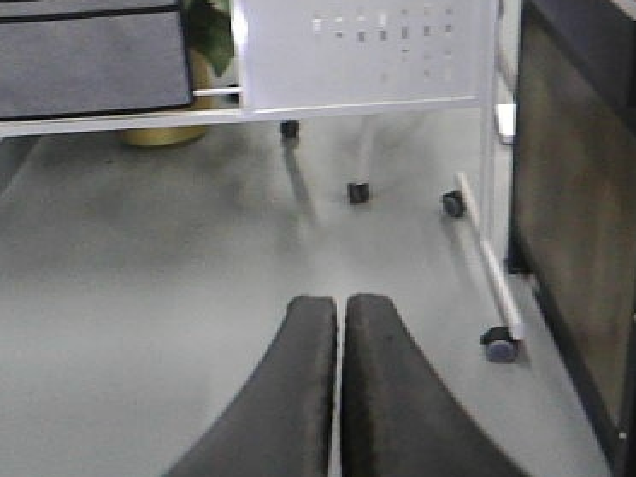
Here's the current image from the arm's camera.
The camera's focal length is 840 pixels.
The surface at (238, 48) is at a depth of 4.9 feet.
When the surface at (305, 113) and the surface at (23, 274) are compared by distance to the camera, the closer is the surface at (305, 113).
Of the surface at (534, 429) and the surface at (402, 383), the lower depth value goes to the surface at (402, 383).
